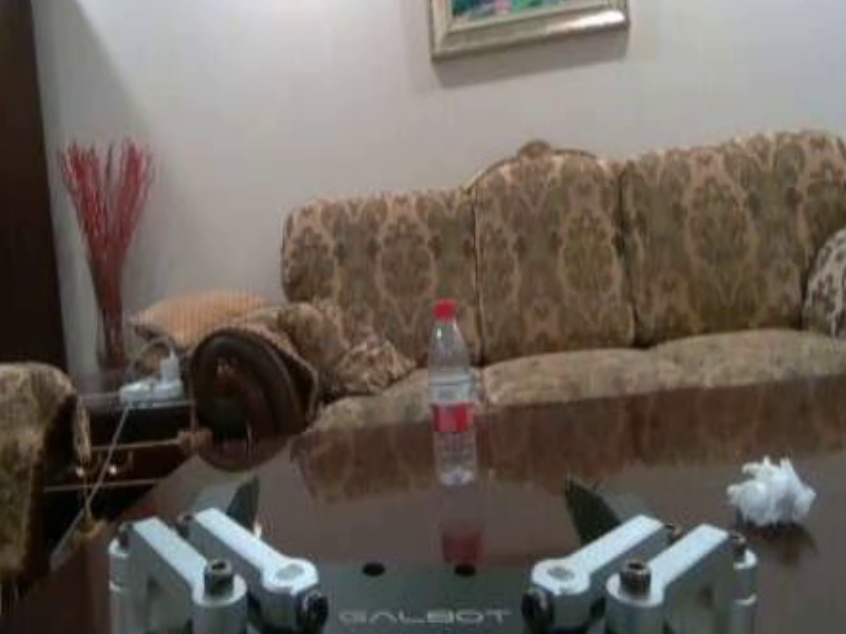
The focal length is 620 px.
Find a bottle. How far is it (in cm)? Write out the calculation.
Location: (453, 398)
Opposite edges: (429, 393), (475, 391)
Size in the image = √((475 − 429)² + (393 − 391)²) = 46 px
True size ≈ 6.7 cm
Distance from the camera = focal length × true size / size in the image = 620 × 6.7 / 46 = 90.3 cm
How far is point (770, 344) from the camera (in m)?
1.71
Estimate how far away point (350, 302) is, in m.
2.27
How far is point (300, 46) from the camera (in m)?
2.60
